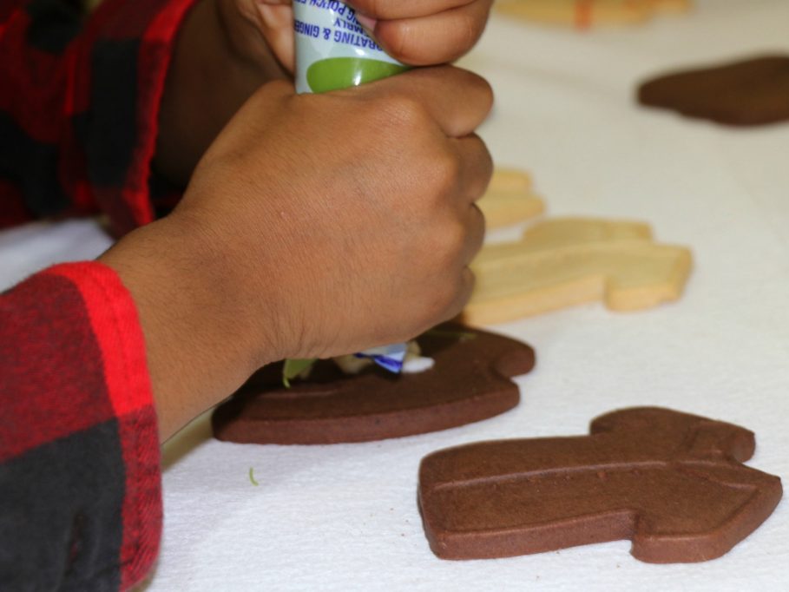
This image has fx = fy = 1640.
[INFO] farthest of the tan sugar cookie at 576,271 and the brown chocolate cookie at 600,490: The tan sugar cookie
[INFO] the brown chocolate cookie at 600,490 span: 9 cm
